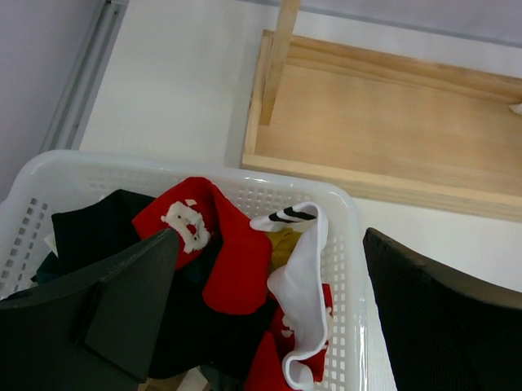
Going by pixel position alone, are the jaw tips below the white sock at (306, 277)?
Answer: no
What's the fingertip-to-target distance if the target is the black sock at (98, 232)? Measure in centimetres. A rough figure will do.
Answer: 25
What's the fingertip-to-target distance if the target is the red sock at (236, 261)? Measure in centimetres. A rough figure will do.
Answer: 17
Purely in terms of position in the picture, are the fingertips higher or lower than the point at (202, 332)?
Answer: higher
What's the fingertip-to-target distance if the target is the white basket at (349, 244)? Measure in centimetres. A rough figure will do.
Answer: 20
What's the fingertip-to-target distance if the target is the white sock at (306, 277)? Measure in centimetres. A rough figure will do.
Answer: 16
